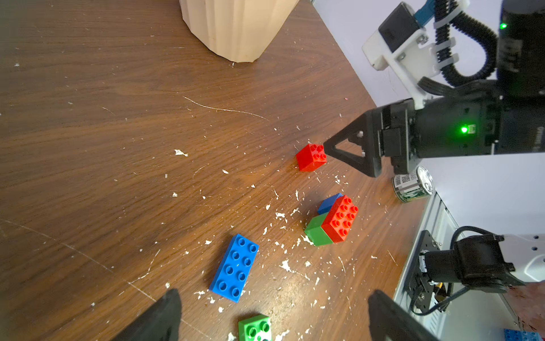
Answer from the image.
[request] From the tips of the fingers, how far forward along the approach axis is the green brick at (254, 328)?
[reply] 0.054 metres.
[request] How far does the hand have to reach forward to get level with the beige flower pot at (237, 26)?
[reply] 0.288 metres.
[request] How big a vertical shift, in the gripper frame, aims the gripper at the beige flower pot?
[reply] 0.152 metres up.
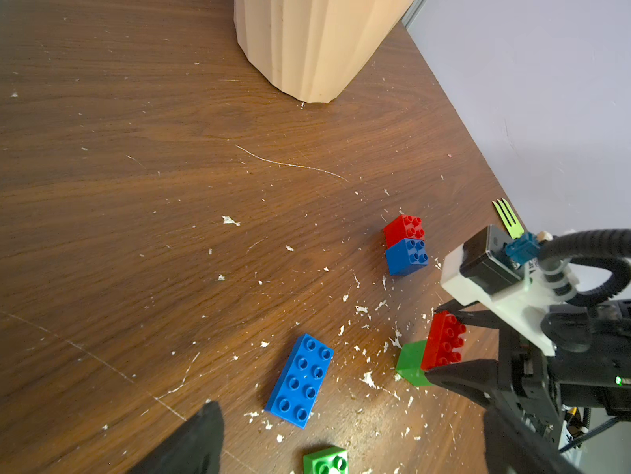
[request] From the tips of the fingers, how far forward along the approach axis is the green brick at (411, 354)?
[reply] 0.149 metres.
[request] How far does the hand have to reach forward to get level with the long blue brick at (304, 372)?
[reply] 0.095 metres.
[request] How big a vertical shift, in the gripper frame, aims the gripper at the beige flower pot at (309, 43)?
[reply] 0.146 metres up.
